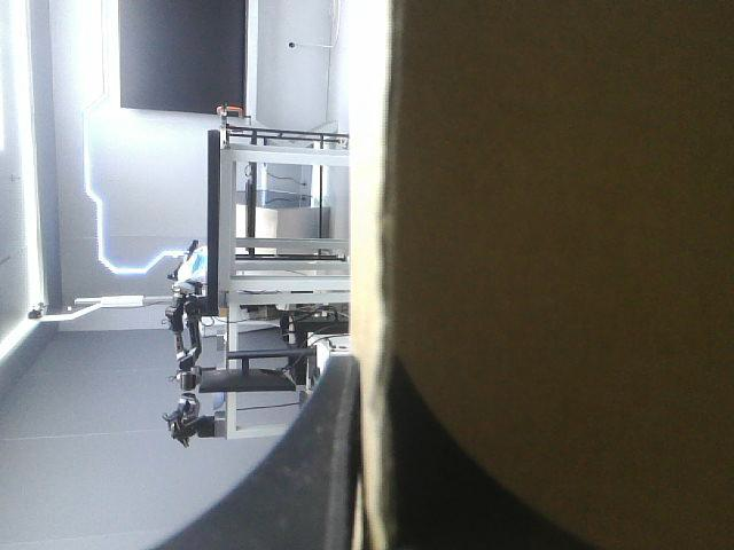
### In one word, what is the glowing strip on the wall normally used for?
Lighting

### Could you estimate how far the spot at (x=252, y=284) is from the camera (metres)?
3.62

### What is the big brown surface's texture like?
It looks matte and fairly plain, like cardboard.

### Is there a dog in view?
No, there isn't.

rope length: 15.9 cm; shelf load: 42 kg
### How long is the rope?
15.9 cm

